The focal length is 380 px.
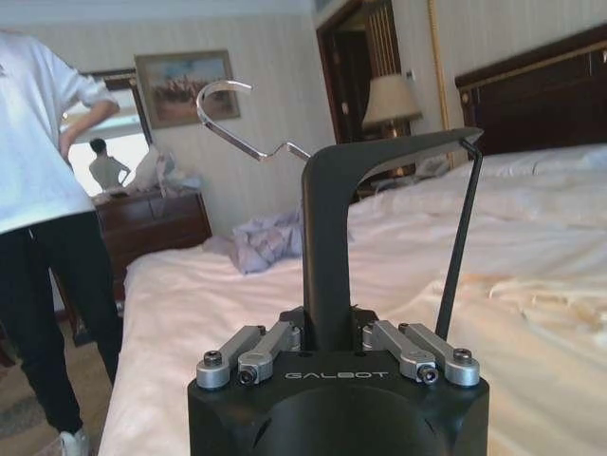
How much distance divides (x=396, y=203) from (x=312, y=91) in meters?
2.58

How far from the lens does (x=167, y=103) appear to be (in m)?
3.25

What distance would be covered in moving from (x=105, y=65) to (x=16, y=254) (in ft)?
8.19

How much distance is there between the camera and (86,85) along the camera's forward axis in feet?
4.38

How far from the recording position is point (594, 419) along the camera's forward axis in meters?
0.36

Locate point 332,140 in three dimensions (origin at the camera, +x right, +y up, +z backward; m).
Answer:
(0.291, 0.992, -3.986)

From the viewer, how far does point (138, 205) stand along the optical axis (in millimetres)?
2804

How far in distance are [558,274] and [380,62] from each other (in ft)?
8.88

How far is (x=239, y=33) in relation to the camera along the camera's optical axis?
344.5 cm

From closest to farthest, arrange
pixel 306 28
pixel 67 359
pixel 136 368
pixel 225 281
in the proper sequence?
pixel 136 368 → pixel 225 281 → pixel 67 359 → pixel 306 28

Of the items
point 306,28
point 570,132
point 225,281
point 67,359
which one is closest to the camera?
point 225,281

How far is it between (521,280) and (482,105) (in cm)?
194.8

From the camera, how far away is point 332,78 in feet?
12.26

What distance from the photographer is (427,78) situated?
2.61 metres

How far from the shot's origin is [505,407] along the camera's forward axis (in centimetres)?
38.8

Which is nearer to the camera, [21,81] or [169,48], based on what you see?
[21,81]

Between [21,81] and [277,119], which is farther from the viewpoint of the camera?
[277,119]

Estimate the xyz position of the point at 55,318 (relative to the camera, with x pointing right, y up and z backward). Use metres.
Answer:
(-0.862, -0.295, -1.279)

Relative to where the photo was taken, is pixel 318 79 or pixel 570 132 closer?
pixel 570 132

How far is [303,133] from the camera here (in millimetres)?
3807

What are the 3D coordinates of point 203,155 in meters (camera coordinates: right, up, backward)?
(-0.934, 0.715, -3.429)

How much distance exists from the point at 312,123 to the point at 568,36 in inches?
94.63

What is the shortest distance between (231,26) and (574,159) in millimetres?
3042
